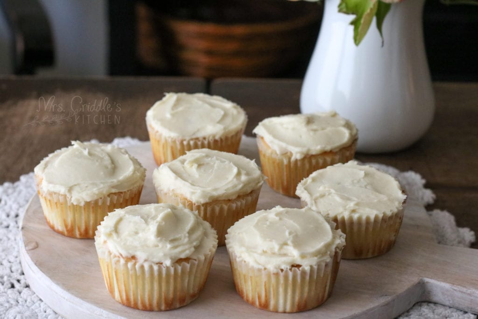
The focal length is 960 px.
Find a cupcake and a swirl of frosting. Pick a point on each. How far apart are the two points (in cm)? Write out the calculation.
Cupcake: pixel (155, 255), depth ≈ 54.0 cm
Swirl of frosting: pixel (155, 234), depth ≈ 54.6 cm
Gap across the image ≈ 1.2 cm
Depth gap = 54.6 − 54.0 = 0.6 cm
Total distance = √(gap across the image² + depth gap²) = √(1.2² + 0.6²) = 1.3 cm
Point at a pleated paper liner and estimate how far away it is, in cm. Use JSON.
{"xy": [154, 280], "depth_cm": 54.5}
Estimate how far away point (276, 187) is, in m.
0.692
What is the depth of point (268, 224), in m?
0.564
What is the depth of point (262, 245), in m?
0.549
